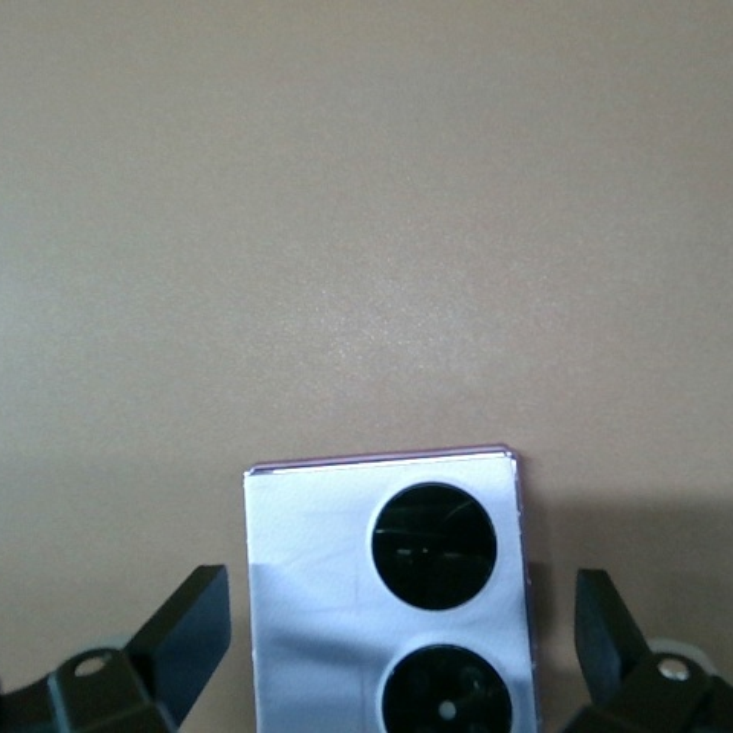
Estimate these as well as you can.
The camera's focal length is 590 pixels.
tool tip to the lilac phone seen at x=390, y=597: 20 millimeters
